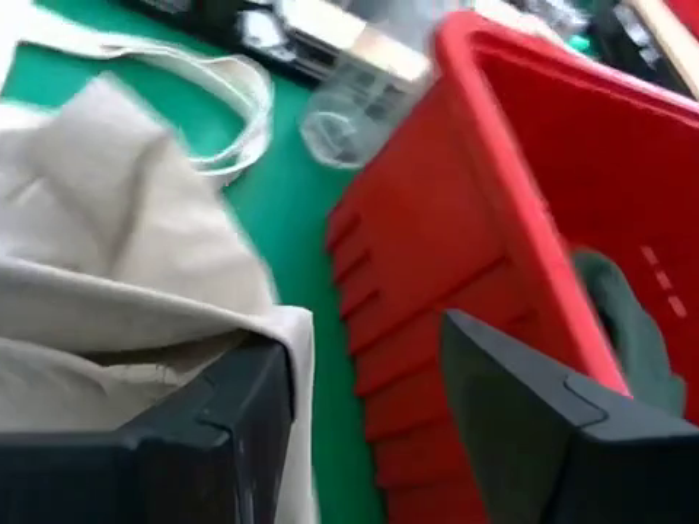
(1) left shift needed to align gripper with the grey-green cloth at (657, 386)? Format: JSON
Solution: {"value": false}
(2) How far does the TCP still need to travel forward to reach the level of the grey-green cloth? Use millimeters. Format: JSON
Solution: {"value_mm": 239}
